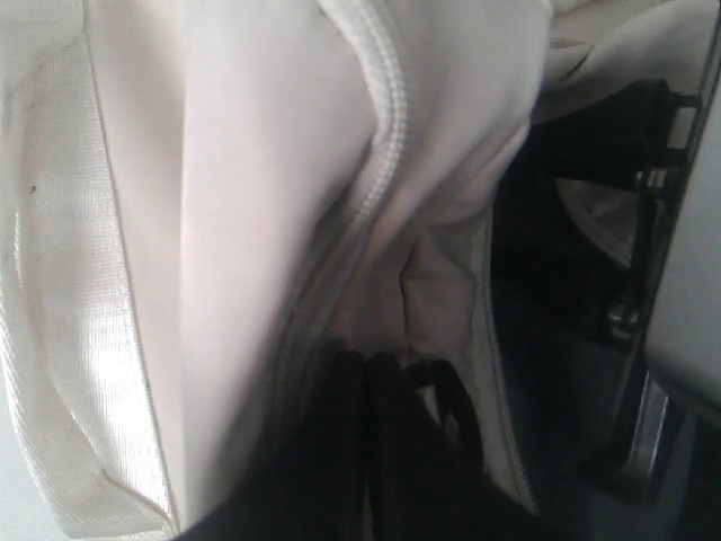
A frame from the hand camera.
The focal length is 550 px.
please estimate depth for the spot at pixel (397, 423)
8.7 centimetres
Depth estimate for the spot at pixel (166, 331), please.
16.5 centimetres
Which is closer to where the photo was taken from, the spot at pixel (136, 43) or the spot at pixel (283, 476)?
The spot at pixel (283, 476)
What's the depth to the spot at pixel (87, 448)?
16.4 centimetres
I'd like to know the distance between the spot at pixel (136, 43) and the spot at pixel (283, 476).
13.2 centimetres
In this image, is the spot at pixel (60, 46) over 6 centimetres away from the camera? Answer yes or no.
Yes
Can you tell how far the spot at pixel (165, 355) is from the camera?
16.6 centimetres
